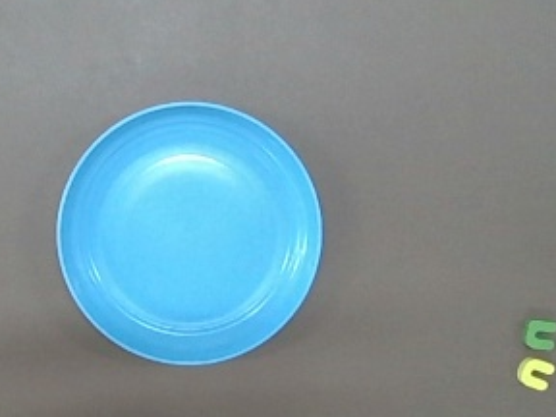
how far away is the blue plate at (192, 238) from the surface at (549, 207)
Tell me briefly.
Answer:
Looks like 0.281 meters.
How far does the camera sit from the blue plate at (192, 238)? Tell me briefly.
Answer:
The depth is 0.575 meters.
Not the pixel distance, the real one: how far is the surface at (383, 31) from the surface at (0, 311)? Tell me briefly.
Answer:
About 0.364 meters apart.
what depth is the surface at (0, 311) at
Tell me briefly.
Answer:
Depth: 0.560 meters.
Depth to the surface at (145, 309), please. Tell me briefly.
Answer:
The surface at (145, 309) sits about 0.570 meters away.
Guess how far the surface at (495, 122) is from the lens. Tell me briefly.
Answer:
Looks like 0.611 meters.
Is distance camera to the surface at (383, 31) smaller than 1.2 meters? Write 1 for yes and 0 for no.
Answer:
1
